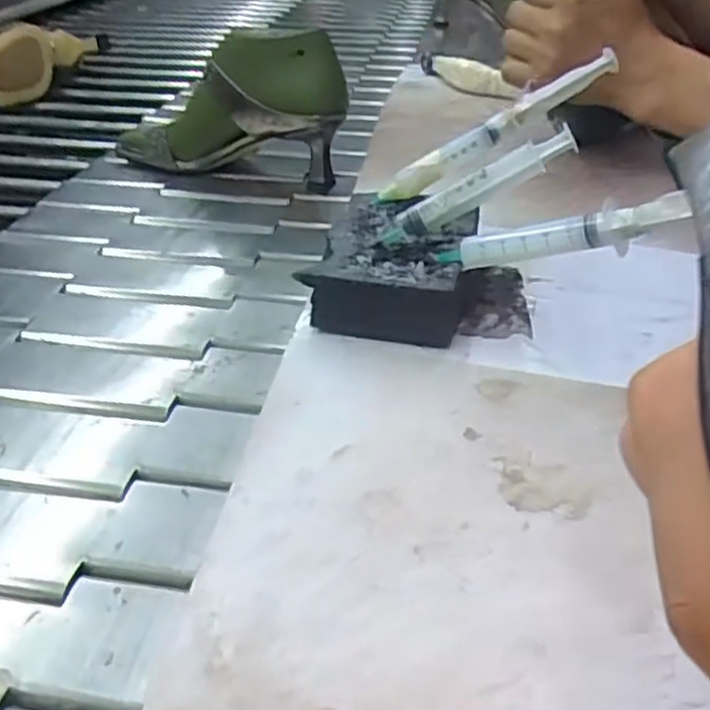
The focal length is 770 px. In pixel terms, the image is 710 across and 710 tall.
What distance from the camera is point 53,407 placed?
1.459 ft

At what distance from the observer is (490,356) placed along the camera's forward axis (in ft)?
1.289

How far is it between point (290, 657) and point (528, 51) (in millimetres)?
516

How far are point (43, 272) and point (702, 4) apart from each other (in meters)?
0.678

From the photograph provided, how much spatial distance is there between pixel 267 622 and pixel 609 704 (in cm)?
11.0

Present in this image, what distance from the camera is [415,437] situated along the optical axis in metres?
0.338

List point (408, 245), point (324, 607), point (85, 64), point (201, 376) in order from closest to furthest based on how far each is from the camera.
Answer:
point (324, 607) < point (408, 245) < point (201, 376) < point (85, 64)

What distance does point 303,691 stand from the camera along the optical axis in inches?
9.28

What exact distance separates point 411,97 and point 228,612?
2.146 ft

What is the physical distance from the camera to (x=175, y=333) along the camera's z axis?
508mm

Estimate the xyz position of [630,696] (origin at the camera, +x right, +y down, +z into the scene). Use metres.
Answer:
(0.085, 0.105, 0.238)

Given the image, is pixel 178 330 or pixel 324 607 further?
pixel 178 330

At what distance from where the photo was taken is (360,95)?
1045 mm

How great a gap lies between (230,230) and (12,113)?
0.481 metres

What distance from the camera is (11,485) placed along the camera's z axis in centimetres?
38.8

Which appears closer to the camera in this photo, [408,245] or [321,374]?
[321,374]

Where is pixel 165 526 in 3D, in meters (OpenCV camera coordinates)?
(-0.090, 0.081, 0.364)

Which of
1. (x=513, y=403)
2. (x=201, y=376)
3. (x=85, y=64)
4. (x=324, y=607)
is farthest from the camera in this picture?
(x=85, y=64)

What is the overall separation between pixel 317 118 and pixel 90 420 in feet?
1.247

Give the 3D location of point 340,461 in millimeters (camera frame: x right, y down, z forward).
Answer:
(-6, 45, 324)

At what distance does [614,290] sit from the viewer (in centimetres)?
45.0

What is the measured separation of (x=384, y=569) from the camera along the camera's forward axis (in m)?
0.276

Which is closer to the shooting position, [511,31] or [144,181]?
[511,31]
